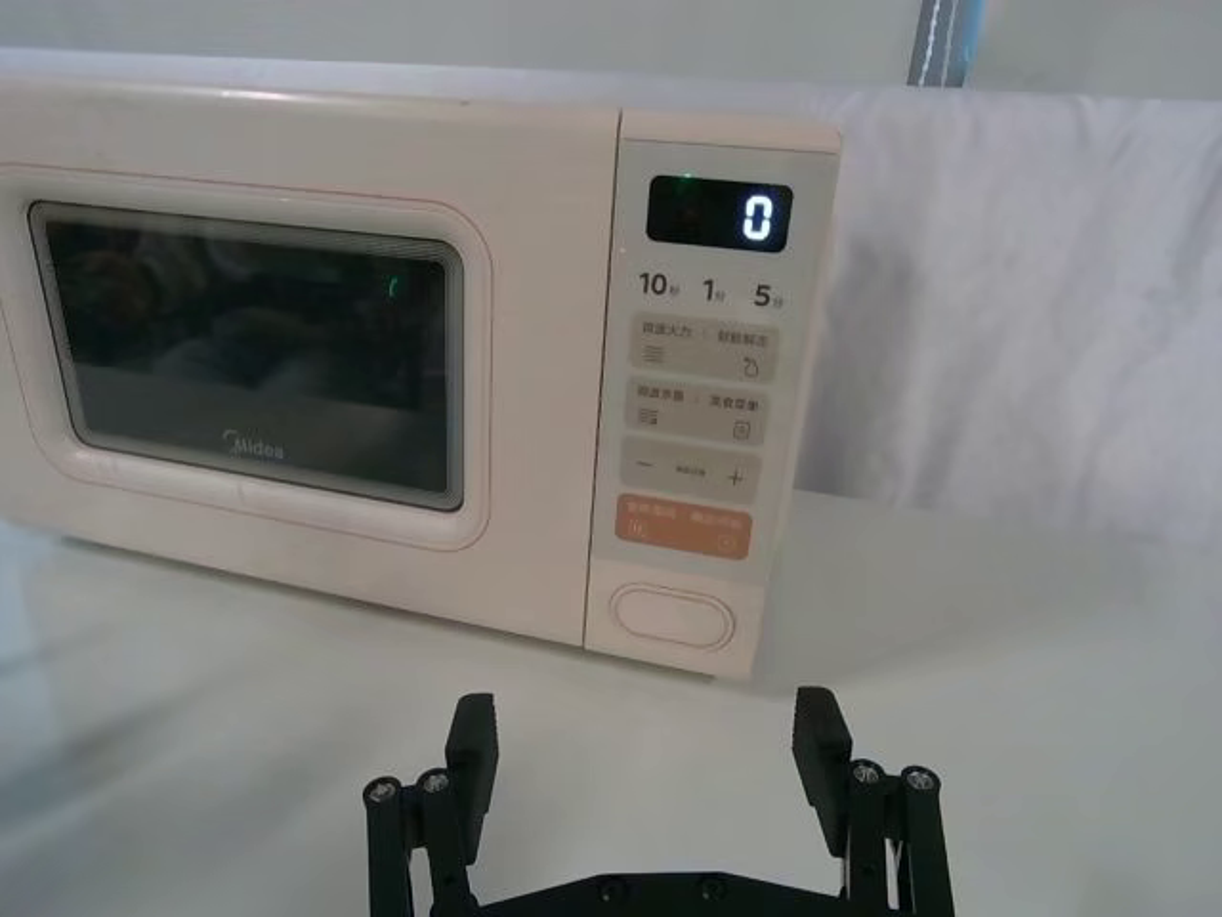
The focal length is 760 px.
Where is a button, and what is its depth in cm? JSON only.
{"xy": [655, 612], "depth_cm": 35.0}
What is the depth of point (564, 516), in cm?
34.4
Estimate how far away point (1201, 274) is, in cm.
56.0
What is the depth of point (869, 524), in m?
0.554
